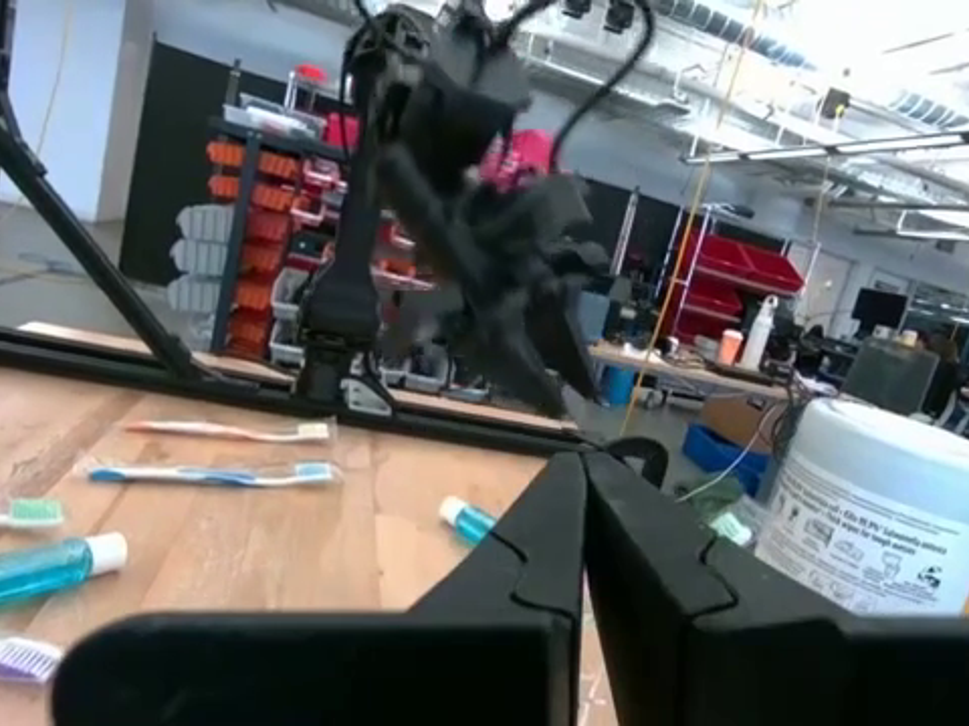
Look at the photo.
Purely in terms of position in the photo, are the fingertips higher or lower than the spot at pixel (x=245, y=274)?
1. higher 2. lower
2
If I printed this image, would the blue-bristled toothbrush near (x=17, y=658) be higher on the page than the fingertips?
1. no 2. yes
1
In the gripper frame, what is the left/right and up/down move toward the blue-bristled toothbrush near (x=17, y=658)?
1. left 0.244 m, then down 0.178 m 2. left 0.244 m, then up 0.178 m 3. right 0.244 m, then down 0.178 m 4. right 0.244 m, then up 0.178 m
1
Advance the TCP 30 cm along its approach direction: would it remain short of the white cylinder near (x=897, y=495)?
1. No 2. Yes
1
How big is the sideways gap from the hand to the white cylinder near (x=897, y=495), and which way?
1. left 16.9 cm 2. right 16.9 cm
2
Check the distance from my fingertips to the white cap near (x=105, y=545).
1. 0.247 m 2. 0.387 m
2
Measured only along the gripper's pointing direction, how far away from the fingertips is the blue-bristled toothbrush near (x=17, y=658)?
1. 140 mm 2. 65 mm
1
